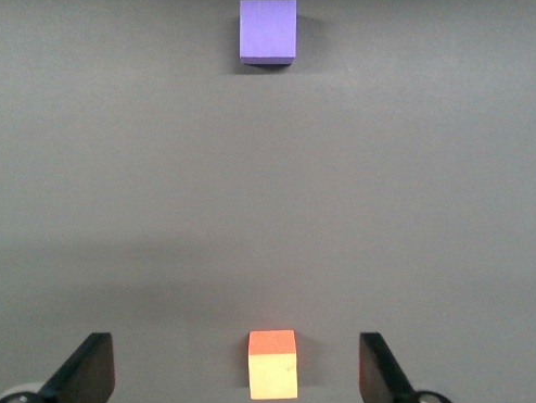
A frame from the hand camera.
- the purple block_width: 6.0 cm
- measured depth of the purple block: 45.5 cm
